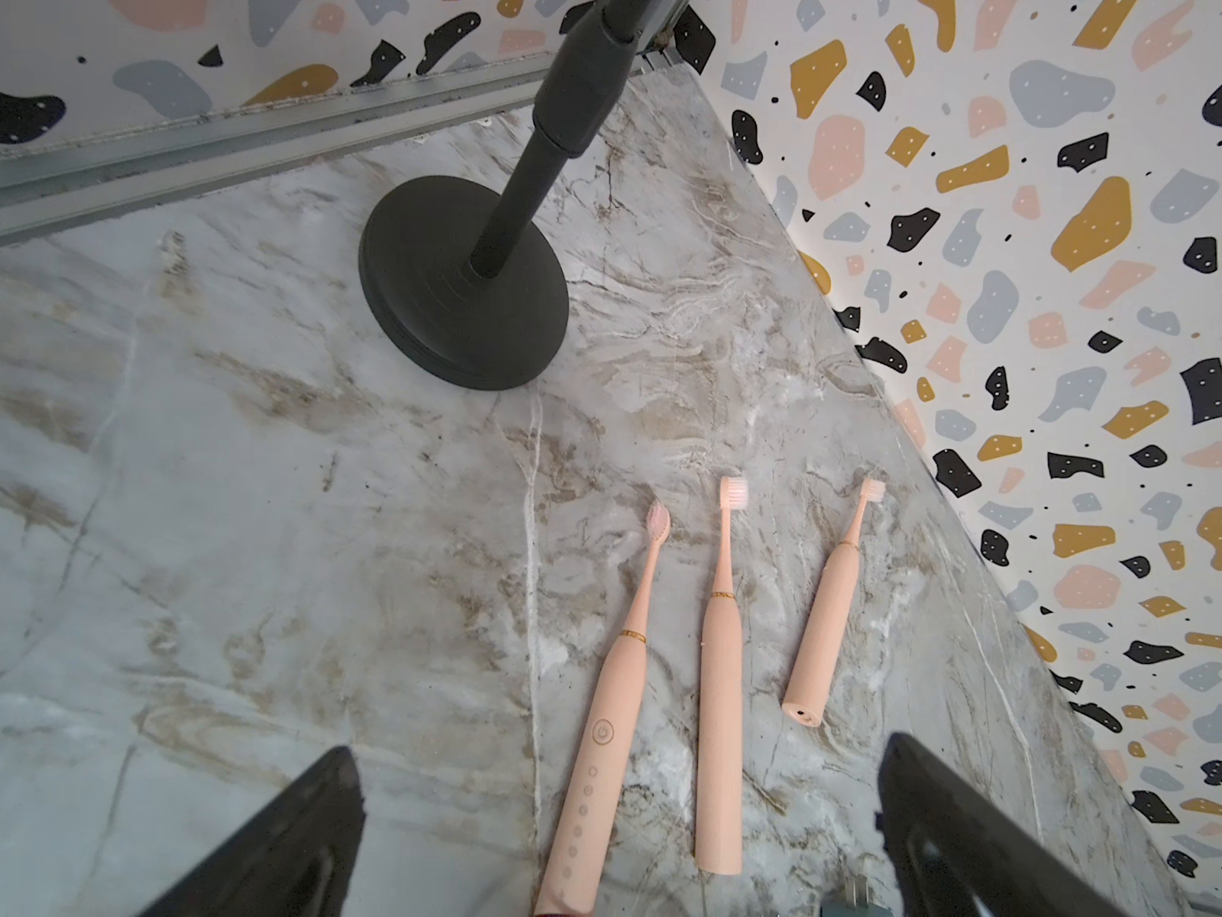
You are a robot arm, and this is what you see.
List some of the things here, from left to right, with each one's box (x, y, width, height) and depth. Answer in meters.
- black round-base stand: [358, 176, 211, 214]; 0.264 m
- pink electric toothbrush: [533, 501, 138, 414]; 0.219 m
- pink electric toothbrush: [694, 477, 54, 398]; 0.269 m
- pink electric toothbrush: [781, 478, 103, 249]; 0.330 m

